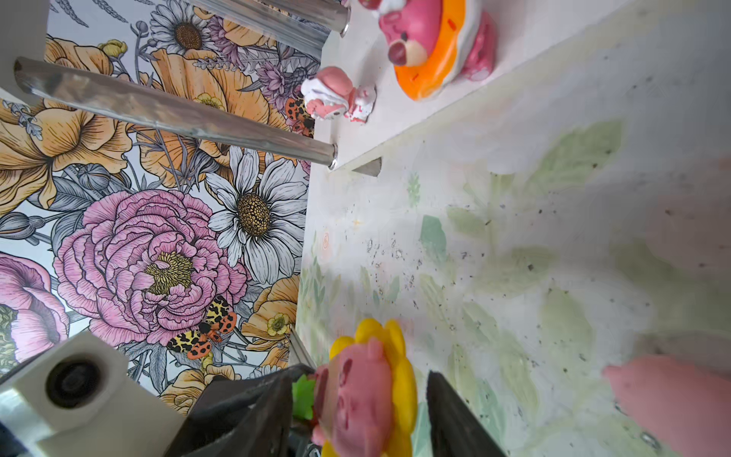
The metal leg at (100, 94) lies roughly 11.9 inches from the fingertips.
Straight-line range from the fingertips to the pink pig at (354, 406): 0.3 inches.
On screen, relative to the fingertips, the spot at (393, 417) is lower.
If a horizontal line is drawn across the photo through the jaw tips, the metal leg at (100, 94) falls above it.
